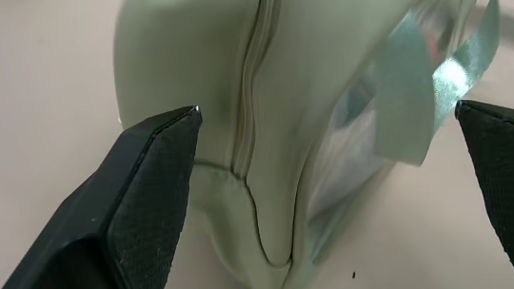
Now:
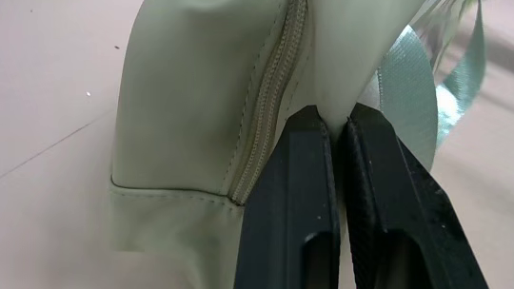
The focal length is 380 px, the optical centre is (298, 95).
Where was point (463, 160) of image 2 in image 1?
hidden
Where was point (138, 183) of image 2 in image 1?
hidden
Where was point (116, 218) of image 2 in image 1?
hidden
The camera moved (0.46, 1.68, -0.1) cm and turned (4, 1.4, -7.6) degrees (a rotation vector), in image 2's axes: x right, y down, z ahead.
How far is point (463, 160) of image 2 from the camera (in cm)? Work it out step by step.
Same point in image 1: hidden, so can't triangulate
Estimated depth: about 27.7 cm
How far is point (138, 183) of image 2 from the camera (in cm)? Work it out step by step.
Same point in image 1: hidden, so can't triangulate
Estimated depth: about 13.1 cm
